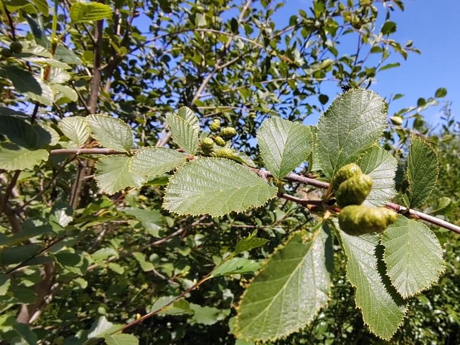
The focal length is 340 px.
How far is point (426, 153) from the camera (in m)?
0.14
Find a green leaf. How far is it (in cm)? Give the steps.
Pixel: (288, 287)
Opposite edges: (249, 338), (329, 232)
Apparent span = √((329 − 249)² + (338 − 232)²) = 133 px
Actual span ≈ 3.7 cm
Distance = focal length × actual span / apparent span = 340 × 3.7 / 133 = 9.5 cm
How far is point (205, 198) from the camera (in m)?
0.12
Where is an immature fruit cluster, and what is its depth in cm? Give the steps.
Pixel: (353, 200)
Opposite edges: (340, 168), (373, 231)
Apparent span = √((373 − 340)² + (231 − 168)²) = 71 px
Actual span ≈ 2.0 cm
Distance = focal length × actual span / apparent span = 340 × 2.0 / 71 = 9.6 cm
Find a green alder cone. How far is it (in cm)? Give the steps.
Pixel: (365, 219)
Opposite edges: (338, 221), (397, 217)
Apparent span = √((397 − 338)² + (221 − 217)²) = 59 px
Actual span ≈ 1.6 cm
Distance = focal length × actual span / apparent span = 340 × 1.6 / 59 = 9.2 cm
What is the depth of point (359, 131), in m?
0.13
